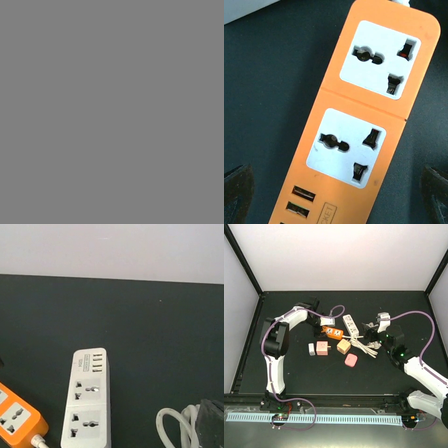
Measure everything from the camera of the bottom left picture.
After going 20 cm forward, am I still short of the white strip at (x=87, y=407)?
No.

